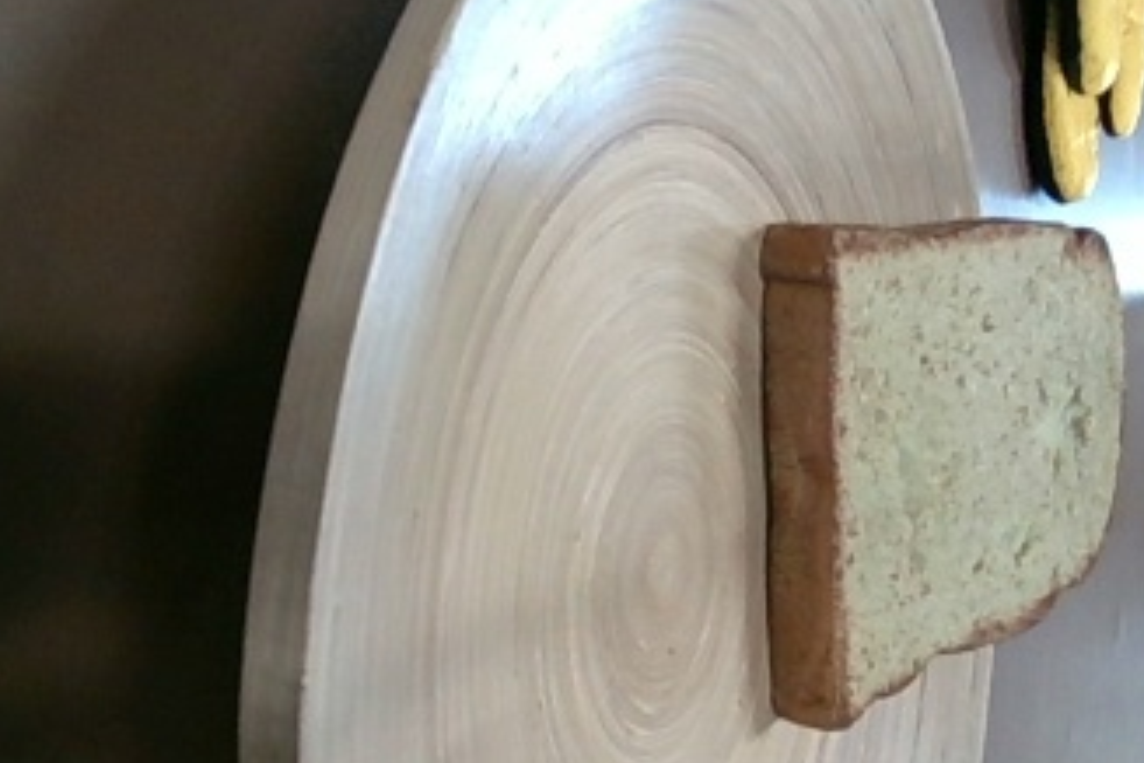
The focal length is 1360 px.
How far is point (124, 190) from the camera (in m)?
0.17
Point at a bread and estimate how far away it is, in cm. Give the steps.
Location: (939, 460)
Endpoints: (939, 225), (948, 652)
Size in pixels = sqrt((948 - 939)^2 + (652 - 225)^2) = 427 px
True size: about 10.8 cm
Depth = focal length * true size / size in pixels = 1360 * 10.8 / 427 = 34.4 cm
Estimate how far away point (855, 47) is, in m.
0.31
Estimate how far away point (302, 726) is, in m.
0.13
